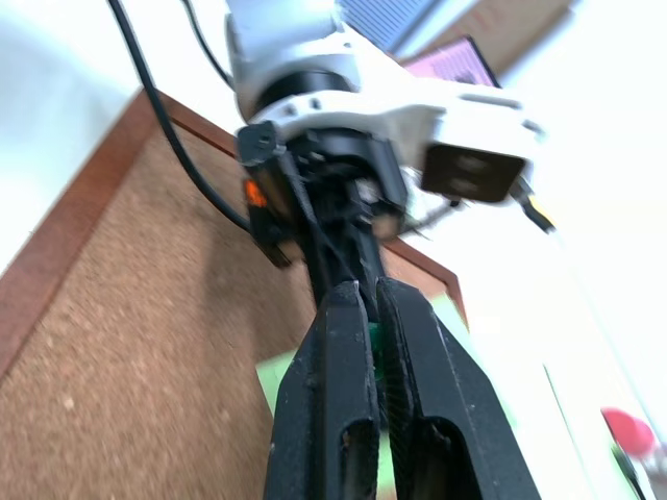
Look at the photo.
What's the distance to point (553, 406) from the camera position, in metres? That's 0.394 metres.
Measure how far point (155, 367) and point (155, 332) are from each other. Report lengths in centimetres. They're about 1.4 centimetres apart.
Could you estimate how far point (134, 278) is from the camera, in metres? It's about 0.175 metres away.
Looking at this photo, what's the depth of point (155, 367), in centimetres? It's about 16.1 centimetres away.
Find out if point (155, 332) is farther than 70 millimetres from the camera yes
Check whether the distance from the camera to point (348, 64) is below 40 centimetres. yes
